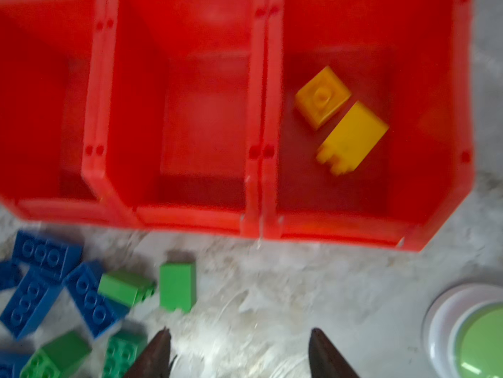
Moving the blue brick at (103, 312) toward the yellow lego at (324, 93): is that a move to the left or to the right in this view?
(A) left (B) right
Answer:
(B) right
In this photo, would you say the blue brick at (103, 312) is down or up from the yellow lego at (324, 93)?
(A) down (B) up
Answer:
(A) down
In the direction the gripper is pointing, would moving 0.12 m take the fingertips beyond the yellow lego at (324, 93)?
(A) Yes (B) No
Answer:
(B) No
